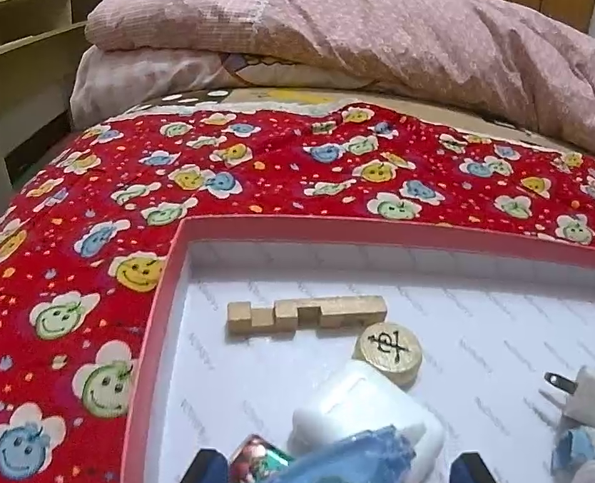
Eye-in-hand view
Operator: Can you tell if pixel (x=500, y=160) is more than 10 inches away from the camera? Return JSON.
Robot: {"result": true}
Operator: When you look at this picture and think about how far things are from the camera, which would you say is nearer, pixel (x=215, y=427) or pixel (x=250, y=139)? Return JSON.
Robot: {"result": "pixel (x=215, y=427)"}
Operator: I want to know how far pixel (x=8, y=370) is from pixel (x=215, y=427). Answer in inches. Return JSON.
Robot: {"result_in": 5}
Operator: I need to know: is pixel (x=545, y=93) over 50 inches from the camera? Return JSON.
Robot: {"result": false}
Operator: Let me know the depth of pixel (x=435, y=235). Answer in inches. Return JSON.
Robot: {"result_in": 9}
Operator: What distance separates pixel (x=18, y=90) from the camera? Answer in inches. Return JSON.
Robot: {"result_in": 55}
